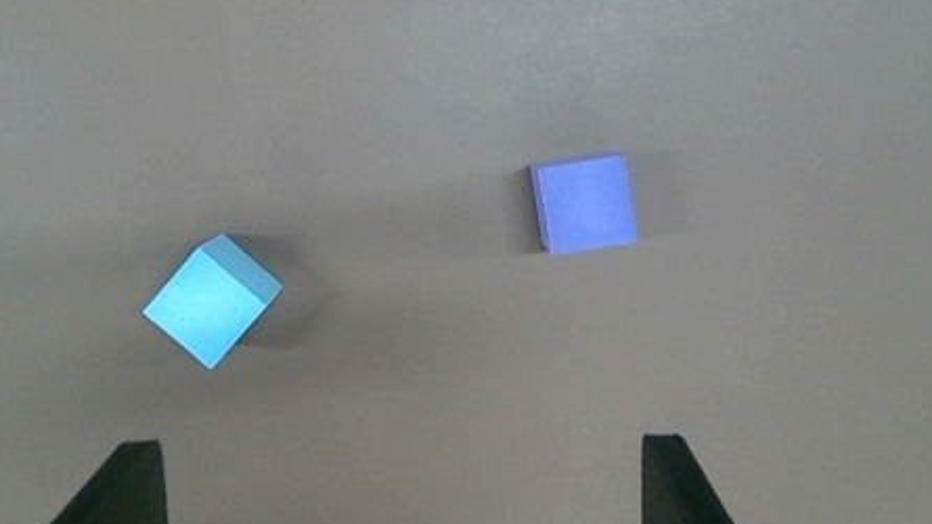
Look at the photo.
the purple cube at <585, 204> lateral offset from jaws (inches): 4 to the right
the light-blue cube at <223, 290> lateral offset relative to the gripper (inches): 6 to the left
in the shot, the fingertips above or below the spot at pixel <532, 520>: above
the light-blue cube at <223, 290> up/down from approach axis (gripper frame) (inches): 3 down
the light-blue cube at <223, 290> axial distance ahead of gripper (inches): 15
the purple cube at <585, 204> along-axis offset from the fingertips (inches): 15
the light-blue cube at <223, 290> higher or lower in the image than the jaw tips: higher
